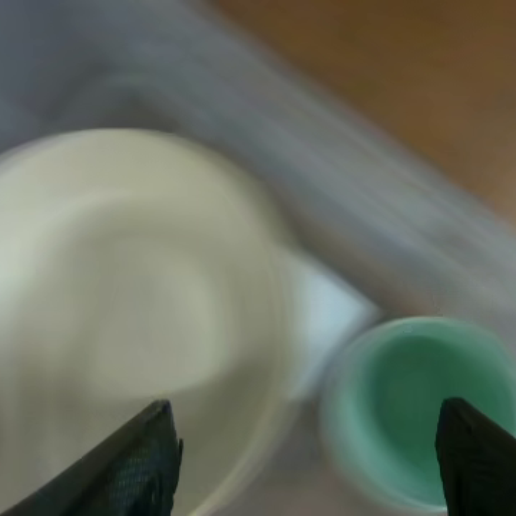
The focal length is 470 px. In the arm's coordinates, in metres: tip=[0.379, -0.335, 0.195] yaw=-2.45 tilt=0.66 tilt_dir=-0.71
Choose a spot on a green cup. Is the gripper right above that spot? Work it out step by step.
Green cup: at (420, 360)
Spot straight below the gripper: (350, 375)
Offset right in the picture ≈ 0.042 m
Offset up in the picture ≈ 0.009 m
Picture right, in the arm's axes = (cos(yaw), sin(yaw)) = (cos(-2.45), sin(-2.45)) = (-0.770, -0.638)
Picture up, in the arm's axes = (-sin(yaw), cos(yaw)) = (0.638, -0.770)
Move = offset right × picture right + offset up × picture up = 0.042 × (-0.770, -0.638) + 0.009 × (0.638, -0.770) = (-0.027, -0.034) m
Goal = tip + move = (0.379, -0.335) + (-0.027, -0.034) = (0.352, -0.369) m
Distance to move = √((-0.027)² + (-0.034)²) = 0.043 m
Lined up (within 0.02 m)? 0.043 ≥ 0.02, so no
